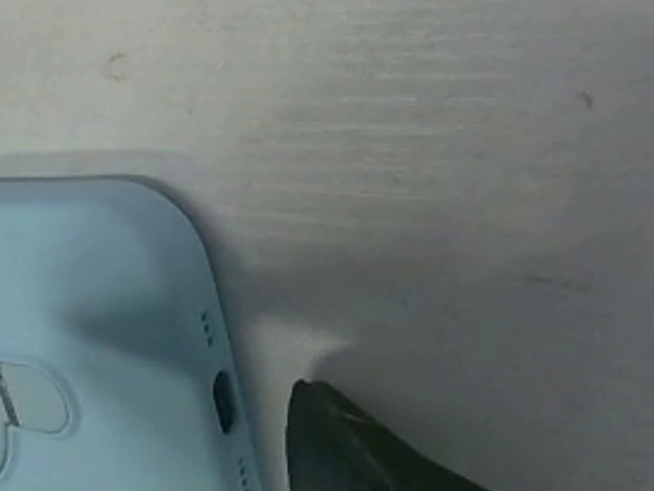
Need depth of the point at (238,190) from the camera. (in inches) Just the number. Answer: 5.5
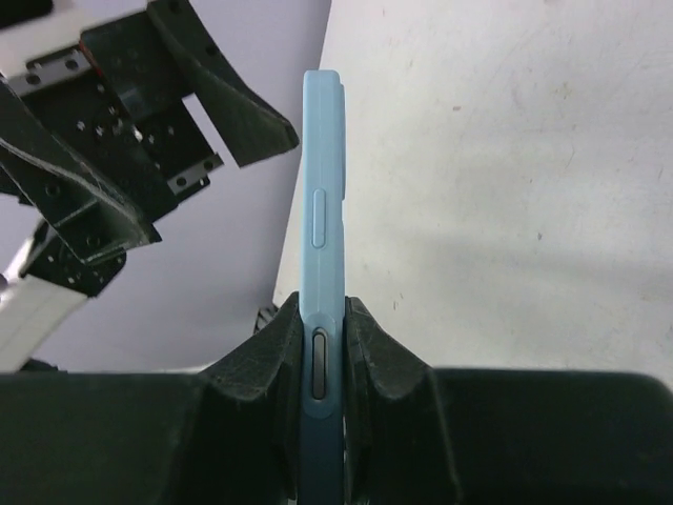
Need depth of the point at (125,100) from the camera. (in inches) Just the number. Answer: 8.7
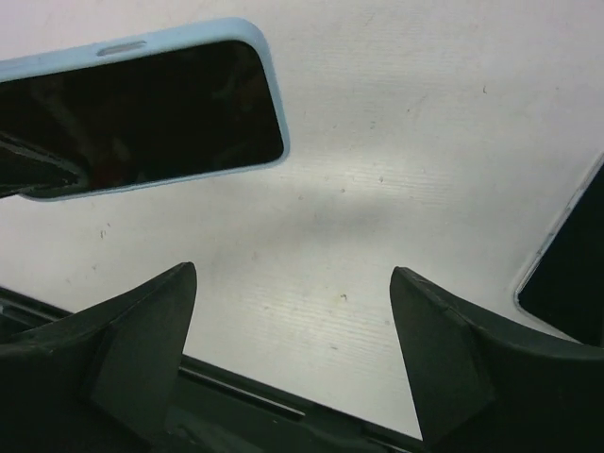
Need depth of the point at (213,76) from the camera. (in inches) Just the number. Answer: 5.6
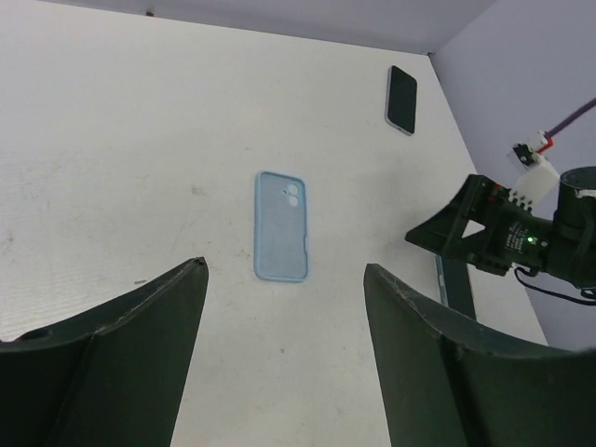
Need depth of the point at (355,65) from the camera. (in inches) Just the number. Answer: 26.9
